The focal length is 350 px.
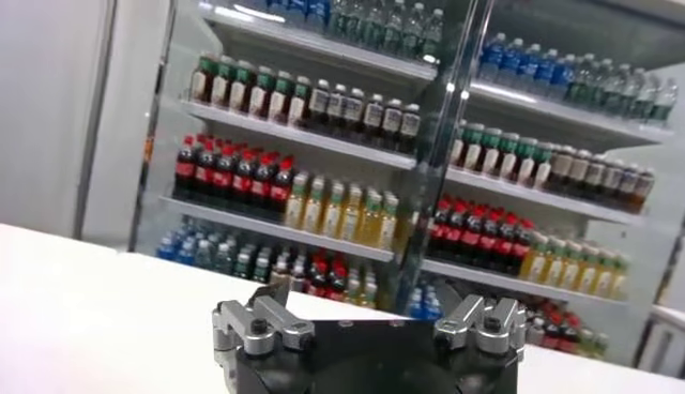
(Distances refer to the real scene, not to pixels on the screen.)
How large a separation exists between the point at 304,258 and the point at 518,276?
2.901 ft

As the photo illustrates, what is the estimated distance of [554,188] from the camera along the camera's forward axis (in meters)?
1.423

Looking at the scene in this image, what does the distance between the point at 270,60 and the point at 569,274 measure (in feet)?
5.104

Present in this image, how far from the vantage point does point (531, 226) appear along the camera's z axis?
1.389 metres

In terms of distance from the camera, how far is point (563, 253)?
1.416 meters

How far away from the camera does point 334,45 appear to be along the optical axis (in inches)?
51.08

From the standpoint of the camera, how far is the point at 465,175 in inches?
52.18

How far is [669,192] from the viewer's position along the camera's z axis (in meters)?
1.374

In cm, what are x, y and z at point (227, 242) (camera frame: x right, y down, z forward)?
(-46.6, 17.4, 139.4)

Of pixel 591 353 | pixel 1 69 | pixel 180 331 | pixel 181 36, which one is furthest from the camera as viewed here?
pixel 1 69

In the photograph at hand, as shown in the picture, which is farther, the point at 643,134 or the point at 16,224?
the point at 16,224

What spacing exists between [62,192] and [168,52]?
1324mm

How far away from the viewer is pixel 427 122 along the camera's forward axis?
1.294 meters

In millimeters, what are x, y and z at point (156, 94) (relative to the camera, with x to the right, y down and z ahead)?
(-624, -344, 1158)

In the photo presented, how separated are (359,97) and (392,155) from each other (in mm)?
251

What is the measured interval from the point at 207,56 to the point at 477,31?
96.2cm

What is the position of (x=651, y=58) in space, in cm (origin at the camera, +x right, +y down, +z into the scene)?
(128.4, -58.6, 145.5)

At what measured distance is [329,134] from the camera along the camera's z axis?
4.377ft

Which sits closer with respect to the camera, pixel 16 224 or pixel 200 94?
pixel 200 94

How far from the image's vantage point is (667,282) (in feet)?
4.353

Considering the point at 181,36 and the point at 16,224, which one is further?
the point at 16,224

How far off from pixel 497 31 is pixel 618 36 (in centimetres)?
47.0

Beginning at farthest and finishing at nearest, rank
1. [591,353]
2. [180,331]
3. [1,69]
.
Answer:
[1,69] → [591,353] → [180,331]
